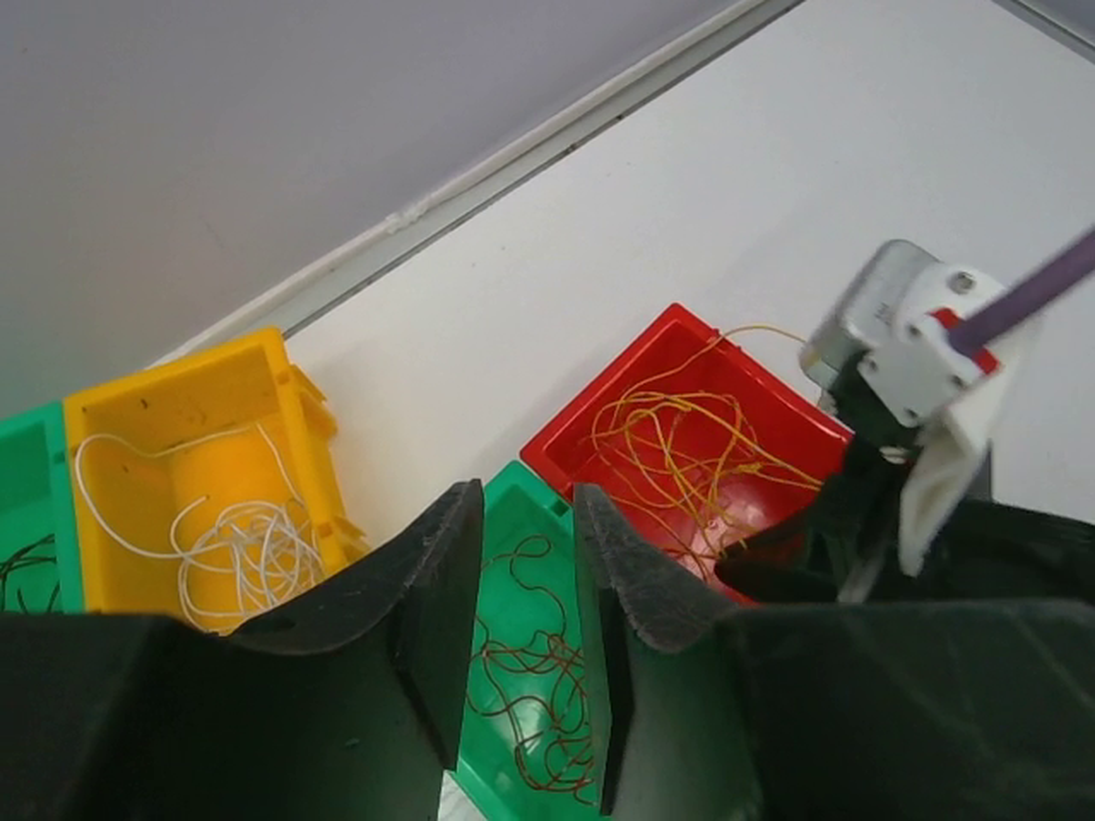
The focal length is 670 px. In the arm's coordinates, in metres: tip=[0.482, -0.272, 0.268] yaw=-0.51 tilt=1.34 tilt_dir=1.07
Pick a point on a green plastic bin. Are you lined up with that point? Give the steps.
Green plastic bin: at (36, 488)
Where the gripper would land if it went straight down: (572, 640)
Gap right in the image ≈ -0.314 m
Gap up in the image ≈ 0.087 m
Image right, in the arm's axes = (cos(yaw), sin(yaw)) = (cos(-0.51), sin(-0.51)) = (0.873, -0.488)
Image up, in the arm's axes = (-sin(yaw), cos(yaw)) = (0.488, 0.873)
Move = gap right · image right + gap up · image up = -0.314 · (0.873, -0.488) + 0.087 · (0.488, 0.873) = (-0.232, 0.229) m
Goal = tip + move = (0.482, -0.272) + (-0.232, 0.229) = (0.250, -0.043) m
Distance to move = √((-0.232)² + 0.229²) = 0.326 m
Lined up (within 0.02 m)? 0.326 ≥ 0.02, so no
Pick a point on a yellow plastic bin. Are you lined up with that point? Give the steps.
Yellow plastic bin: at (192, 435)
Where the gripper would land if it went straight down: (572, 640)
Gap right in the image ≈ -0.236 m
Gap up in the image ≈ 0.126 m
Image right, in the arm's axes = (cos(yaw), sin(yaw)) = (cos(-0.51), sin(-0.51)) = (0.873, -0.488)
Image up, in the arm's axes = (-sin(yaw), cos(yaw)) = (0.488, 0.873)
Move = gap right · image right + gap up · image up = -0.236 · (0.873, -0.488) + 0.126 · (0.488, 0.873) = (-0.145, 0.225) m
Goal = tip + move = (0.482, -0.272) + (-0.145, 0.225) = (0.337, -0.047) m
Distance to move = √((-0.145)² + 0.225²) = 0.268 m
Lined up (within 0.02 m)? 0.268 ≥ 0.02, so no
